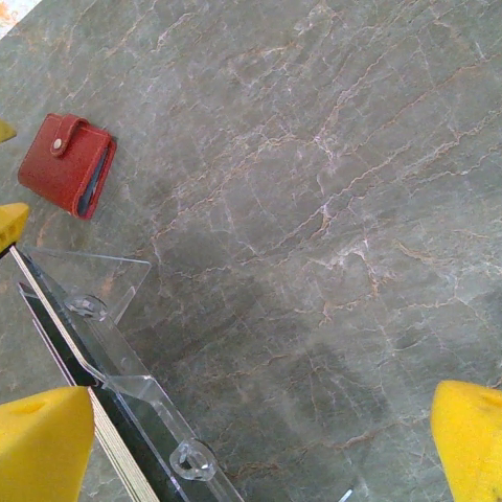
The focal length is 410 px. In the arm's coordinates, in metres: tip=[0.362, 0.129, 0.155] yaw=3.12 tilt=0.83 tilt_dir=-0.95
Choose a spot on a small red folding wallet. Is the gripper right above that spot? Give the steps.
Small red folding wallet: pixel (64, 167)
Where the gripper would land: (408, 358)
Offset right in the image ≈ -0.275 m
Offset up in the image ≈ 0.152 m
Image right, in the arm's axes = (cos(yaw), sin(yaw)) = (cos(3.12), sin(3.12)) = (-1.000, 0.022)
Image up, in the arm's axes = (-sin(yaw), cos(yaw)) = (-0.022, -1.000)
Move = offset right * image right + offset up * image up = -0.275 * (-1.000, 0.022) + 0.152 * (-0.022, -1.000) = (0.272, -0.158) m
Goal = tip + move = (0.362, 0.129) + (0.272, -0.158) = (0.634, -0.029) m
Length of the move = sqrt(0.272^2 + (-0.158)^2) = 0.315 m
Lined up (within 0.02 m)? 0.315 >= 0.02, so no
